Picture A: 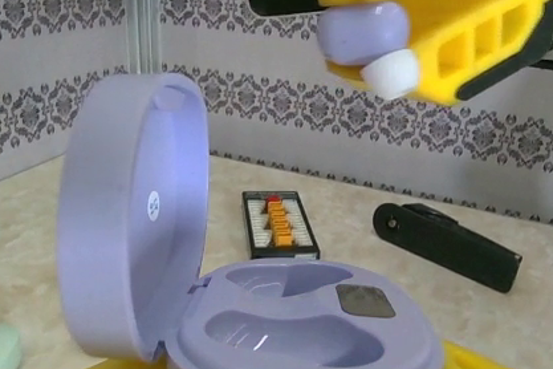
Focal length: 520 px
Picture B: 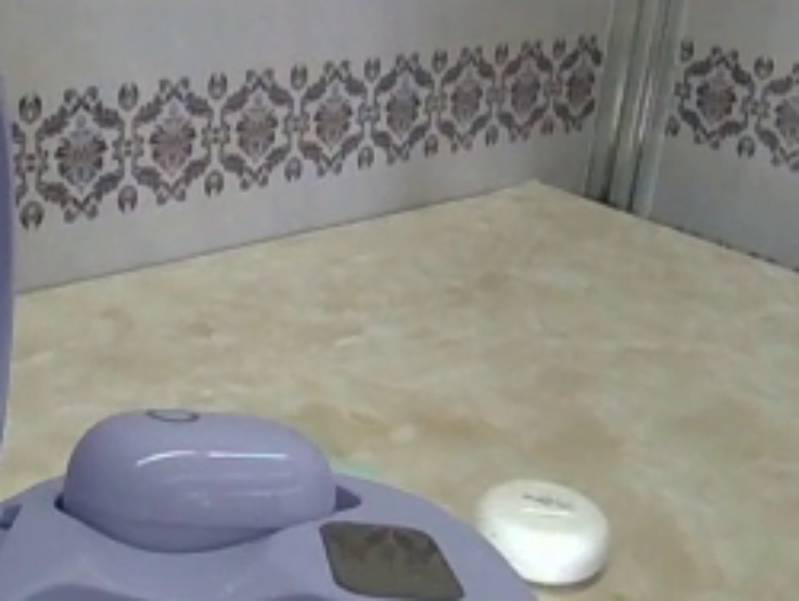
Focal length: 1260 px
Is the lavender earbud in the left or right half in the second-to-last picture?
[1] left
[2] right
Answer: [2]
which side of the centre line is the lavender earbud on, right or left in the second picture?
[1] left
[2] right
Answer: [1]
